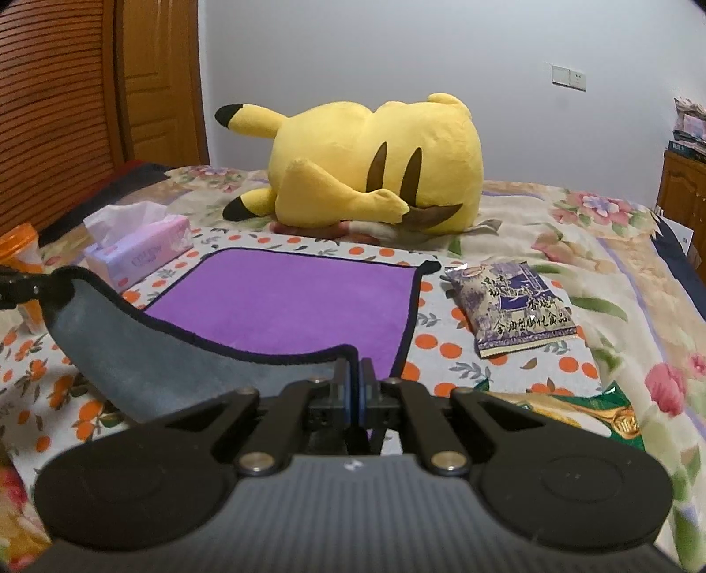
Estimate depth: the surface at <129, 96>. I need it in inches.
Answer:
around 43.9 inches
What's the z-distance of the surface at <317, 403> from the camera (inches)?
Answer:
around 3.6 inches
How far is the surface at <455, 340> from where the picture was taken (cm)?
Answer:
around 29.1 centimetres
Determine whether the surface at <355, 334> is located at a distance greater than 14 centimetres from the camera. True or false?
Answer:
true
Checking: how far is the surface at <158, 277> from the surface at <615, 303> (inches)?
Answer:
around 25.0 inches
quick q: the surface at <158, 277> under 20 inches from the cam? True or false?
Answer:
true
